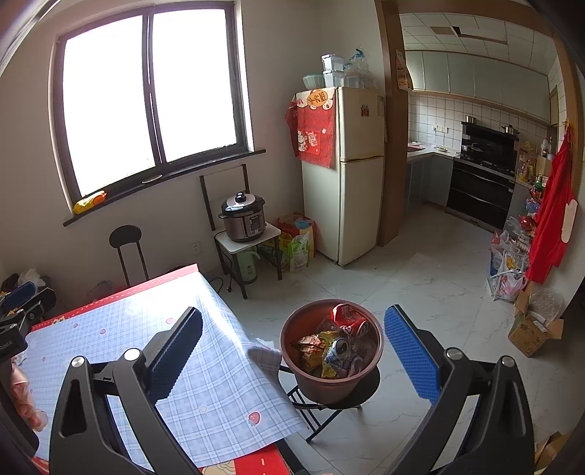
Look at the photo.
Q: If this shot were displayed mirrored, like a selfie preview, is the black stool at (124, 235) on the right or left of the crushed red can at (344, 315)?
(a) left
(b) right
A: b
Q: If the arm picks up the crushed red can at (344, 315) and sets it down on the black stool at (124, 235), is its sideways motion in the image leftward?
(a) yes
(b) no
A: a
